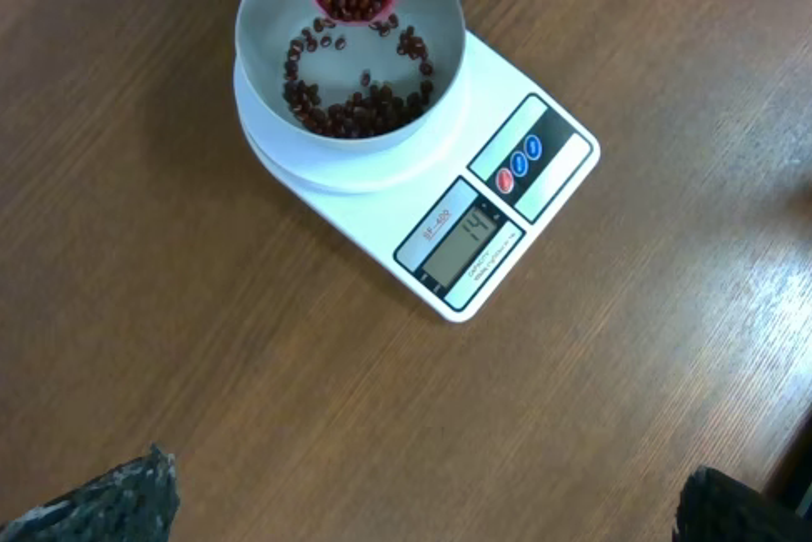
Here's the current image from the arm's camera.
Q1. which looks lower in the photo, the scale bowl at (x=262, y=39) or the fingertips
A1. the fingertips

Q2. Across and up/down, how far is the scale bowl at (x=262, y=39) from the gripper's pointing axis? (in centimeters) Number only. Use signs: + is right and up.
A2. [-9.7, 7.1]

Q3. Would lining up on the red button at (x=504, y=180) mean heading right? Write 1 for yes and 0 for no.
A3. 1

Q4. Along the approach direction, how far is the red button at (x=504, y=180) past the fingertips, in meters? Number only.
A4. 0.272

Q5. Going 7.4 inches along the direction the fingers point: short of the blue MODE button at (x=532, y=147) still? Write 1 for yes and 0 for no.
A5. 1

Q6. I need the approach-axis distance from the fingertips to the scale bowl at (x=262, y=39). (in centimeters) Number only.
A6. 26.3

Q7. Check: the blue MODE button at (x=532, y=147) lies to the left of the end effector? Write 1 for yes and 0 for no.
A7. 0

